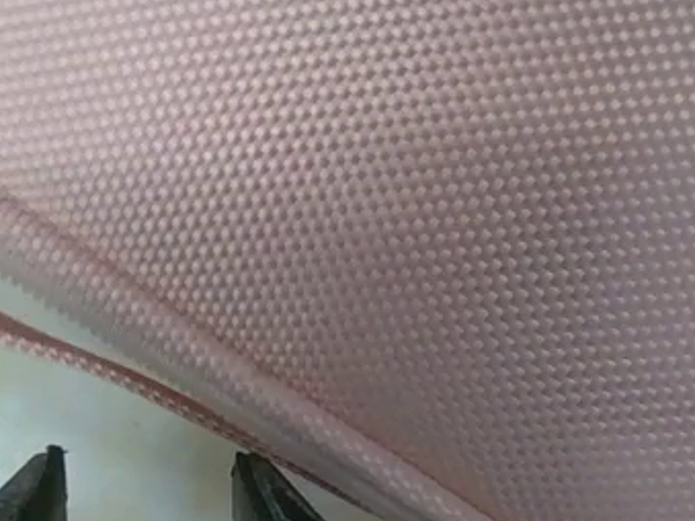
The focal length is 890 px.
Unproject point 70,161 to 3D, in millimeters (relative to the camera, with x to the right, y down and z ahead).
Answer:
(-32, -12, 101)

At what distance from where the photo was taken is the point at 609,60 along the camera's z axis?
0.10 meters

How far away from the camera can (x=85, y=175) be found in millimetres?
102

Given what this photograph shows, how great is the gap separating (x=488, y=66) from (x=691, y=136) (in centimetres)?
2.3

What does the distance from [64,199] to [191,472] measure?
109mm

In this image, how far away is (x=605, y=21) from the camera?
0.10 meters

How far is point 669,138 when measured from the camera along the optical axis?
10.4 cm

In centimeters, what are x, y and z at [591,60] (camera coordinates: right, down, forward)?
(2.5, -2.1, 10.3)

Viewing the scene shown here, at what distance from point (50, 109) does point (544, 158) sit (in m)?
0.06

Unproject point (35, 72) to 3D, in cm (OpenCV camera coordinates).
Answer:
(-3.6, -2.2, 10.0)

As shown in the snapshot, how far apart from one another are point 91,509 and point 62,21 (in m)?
0.13

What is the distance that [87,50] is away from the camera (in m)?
0.10

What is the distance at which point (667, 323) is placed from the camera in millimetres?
105

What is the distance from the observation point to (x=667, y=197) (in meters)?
0.10

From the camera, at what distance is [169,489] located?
0.20m

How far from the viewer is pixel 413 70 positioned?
3.88 inches
